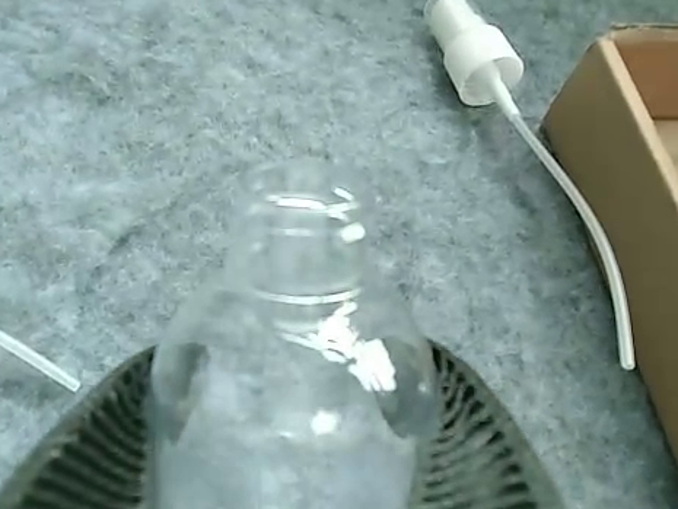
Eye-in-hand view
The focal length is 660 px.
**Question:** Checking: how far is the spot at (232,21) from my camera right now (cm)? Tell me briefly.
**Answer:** About 23.1 centimeters from the camera.

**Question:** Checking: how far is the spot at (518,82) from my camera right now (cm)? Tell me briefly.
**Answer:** About 22.9 centimeters from the camera.

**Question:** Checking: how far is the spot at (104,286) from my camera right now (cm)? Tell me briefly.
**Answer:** About 17.9 centimeters from the camera.

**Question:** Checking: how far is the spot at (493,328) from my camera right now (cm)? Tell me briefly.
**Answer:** About 19.4 centimeters from the camera.

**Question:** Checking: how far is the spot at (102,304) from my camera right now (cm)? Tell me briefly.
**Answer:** About 17.7 centimeters from the camera.

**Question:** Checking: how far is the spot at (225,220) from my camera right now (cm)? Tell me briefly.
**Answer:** About 19.4 centimeters from the camera.

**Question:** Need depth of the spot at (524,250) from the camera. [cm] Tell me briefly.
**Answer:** 20.9 centimeters or so.

